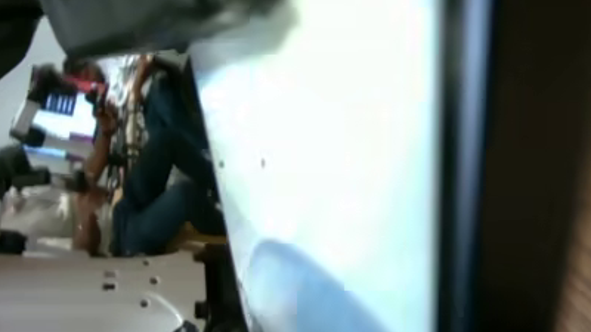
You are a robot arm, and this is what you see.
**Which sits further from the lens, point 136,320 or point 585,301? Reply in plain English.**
Point 136,320, by depth.

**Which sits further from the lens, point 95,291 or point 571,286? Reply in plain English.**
Point 95,291, by depth.

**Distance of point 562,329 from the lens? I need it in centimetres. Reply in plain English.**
Around 27.4 cm.

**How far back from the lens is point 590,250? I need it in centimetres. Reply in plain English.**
Close to 26.9 cm.

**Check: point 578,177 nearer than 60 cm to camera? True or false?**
True

